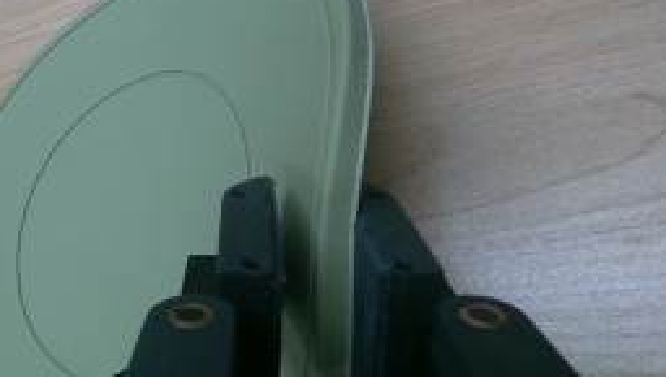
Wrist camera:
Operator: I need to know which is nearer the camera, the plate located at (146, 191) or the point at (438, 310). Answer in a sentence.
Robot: The point at (438, 310) is nearer the lens.
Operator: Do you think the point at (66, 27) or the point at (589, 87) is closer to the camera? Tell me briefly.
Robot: Looks like the point at (589, 87).
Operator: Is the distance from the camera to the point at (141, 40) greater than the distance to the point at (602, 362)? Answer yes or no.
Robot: yes
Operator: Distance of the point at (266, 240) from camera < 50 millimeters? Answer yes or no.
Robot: no
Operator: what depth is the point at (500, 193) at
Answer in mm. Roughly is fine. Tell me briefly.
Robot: Estimated at 122 millimeters.
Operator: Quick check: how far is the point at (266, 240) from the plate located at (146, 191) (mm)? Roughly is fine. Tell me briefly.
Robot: 66 millimeters or so.
